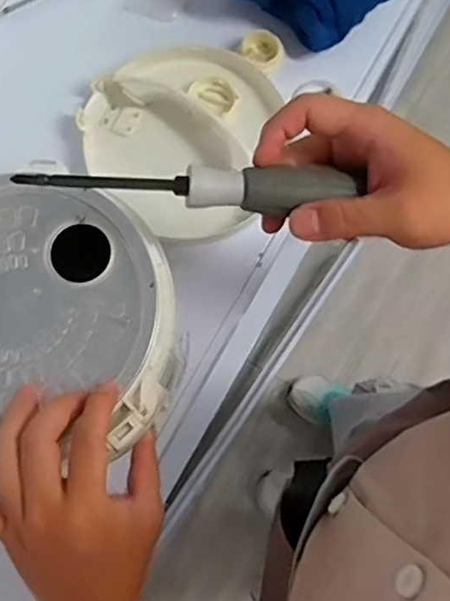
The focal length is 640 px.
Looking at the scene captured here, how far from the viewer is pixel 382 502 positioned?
0.374 meters

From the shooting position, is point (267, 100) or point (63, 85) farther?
point (63, 85)

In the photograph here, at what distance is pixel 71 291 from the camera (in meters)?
0.430

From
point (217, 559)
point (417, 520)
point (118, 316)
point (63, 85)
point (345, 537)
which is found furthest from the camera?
point (217, 559)

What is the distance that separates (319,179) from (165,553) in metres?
1.216

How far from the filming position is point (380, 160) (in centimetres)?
35.1

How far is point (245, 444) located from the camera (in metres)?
1.522

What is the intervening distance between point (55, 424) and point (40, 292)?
0.319 ft

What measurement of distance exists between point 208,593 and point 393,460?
1143 mm

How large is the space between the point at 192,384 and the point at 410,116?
54.79 inches

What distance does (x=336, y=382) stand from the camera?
4.872 ft

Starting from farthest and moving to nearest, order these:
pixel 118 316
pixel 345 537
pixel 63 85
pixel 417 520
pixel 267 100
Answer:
pixel 63 85 > pixel 267 100 > pixel 118 316 > pixel 345 537 > pixel 417 520

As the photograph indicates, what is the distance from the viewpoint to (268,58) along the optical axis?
26.37 inches

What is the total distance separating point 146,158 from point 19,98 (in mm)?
213

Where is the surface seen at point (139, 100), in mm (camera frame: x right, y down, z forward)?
(-87, -202, 635)

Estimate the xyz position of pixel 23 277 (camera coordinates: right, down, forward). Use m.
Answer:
(-0.138, -0.016, 0.431)

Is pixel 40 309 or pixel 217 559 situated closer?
pixel 40 309

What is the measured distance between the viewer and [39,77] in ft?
2.443

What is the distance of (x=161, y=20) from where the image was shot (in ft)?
2.314

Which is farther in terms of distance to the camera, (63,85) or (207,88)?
(63,85)

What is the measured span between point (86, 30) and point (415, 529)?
24.84 inches

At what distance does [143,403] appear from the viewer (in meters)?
0.418

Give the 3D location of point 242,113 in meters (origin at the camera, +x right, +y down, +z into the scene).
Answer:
(0.017, -0.192, 0.647)
